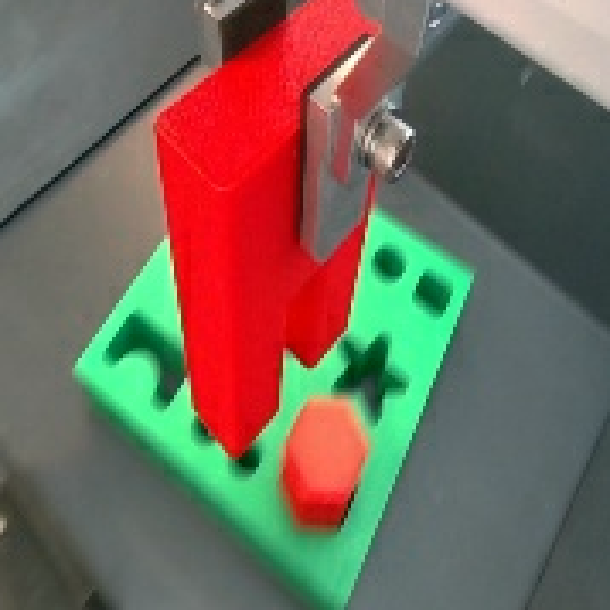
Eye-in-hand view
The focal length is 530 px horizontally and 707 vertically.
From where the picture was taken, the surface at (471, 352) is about forty-eight centimetres away.
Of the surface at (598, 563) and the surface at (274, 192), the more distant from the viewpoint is the surface at (598, 563).
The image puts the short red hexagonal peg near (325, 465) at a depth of thirty-two centimetres.
